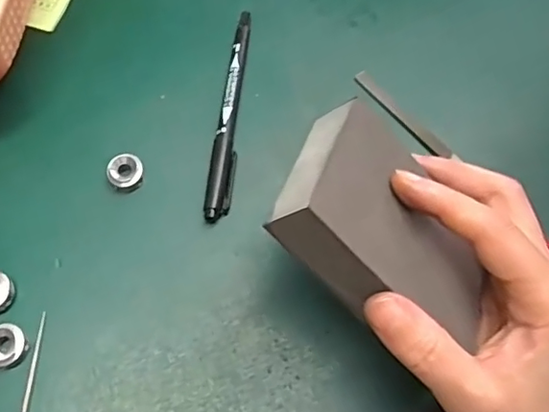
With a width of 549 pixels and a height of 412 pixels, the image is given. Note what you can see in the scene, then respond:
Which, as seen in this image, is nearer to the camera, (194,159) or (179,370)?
(179,370)

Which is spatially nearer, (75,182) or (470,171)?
(470,171)

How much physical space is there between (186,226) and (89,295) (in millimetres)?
61

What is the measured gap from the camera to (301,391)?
10.64 inches

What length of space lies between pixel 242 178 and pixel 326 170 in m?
0.111

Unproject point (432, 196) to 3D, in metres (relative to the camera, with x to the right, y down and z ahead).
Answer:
(0.059, -0.004, 0.224)

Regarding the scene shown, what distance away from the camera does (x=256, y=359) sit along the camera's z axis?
275 mm

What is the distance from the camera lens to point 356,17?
354 millimetres

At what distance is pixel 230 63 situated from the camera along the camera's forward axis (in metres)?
0.326

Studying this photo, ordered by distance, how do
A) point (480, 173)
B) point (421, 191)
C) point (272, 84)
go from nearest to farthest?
point (421, 191) → point (480, 173) → point (272, 84)

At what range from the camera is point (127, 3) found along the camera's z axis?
34.6cm

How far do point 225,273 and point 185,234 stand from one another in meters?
0.029

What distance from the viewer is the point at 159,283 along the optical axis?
284 millimetres

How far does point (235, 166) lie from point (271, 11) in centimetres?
11.2

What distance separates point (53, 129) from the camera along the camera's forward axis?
30.9 cm

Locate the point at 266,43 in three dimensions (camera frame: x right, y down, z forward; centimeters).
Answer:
(-0.6, -10.1, 34.3)

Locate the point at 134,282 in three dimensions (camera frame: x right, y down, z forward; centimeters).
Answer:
(-7.2, 3.9, 28.3)

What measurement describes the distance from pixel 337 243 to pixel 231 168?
117 mm

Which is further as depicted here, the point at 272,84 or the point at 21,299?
the point at 272,84

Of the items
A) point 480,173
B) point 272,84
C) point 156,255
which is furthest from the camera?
point 272,84

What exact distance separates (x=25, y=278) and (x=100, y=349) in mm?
55

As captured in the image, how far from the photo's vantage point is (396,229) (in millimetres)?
228

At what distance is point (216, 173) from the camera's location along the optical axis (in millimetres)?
300
